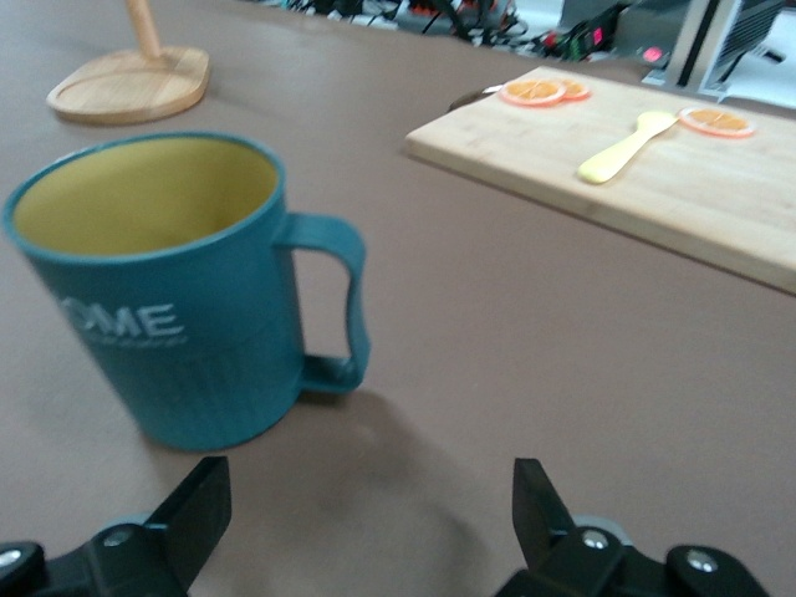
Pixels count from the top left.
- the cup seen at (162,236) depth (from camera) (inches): 8
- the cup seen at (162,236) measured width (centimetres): 8
